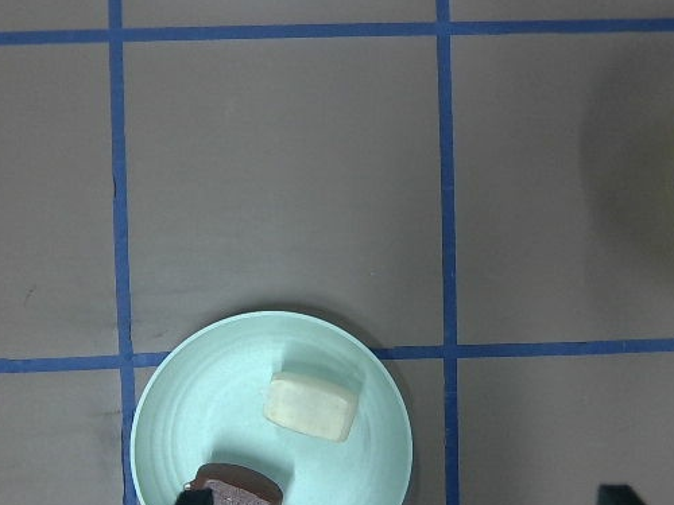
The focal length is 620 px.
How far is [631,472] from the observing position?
18.15 inches

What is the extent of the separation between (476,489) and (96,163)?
0.38m

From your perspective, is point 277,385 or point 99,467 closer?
point 277,385

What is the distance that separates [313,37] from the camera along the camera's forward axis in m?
0.47

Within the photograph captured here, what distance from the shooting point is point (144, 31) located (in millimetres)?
472

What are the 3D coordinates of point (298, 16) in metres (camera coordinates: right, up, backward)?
(-0.028, 0.175, -0.470)

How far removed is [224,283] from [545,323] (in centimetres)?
24.3

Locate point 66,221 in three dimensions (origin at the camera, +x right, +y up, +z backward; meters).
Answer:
(-0.201, 0.023, -0.472)

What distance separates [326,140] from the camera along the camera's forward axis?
468 mm

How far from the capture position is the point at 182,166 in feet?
1.54

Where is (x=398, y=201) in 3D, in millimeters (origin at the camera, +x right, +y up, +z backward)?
(46, 38, -467)

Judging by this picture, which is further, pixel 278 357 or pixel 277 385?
pixel 278 357

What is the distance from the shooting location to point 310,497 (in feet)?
1.52

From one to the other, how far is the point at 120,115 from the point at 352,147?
0.571ft

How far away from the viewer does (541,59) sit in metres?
0.47

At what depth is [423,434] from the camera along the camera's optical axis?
0.47m

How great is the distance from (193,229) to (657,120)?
1.167ft

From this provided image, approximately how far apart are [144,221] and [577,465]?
374 millimetres

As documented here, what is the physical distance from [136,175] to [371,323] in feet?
0.68

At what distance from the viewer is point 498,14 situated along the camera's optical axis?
0.47m
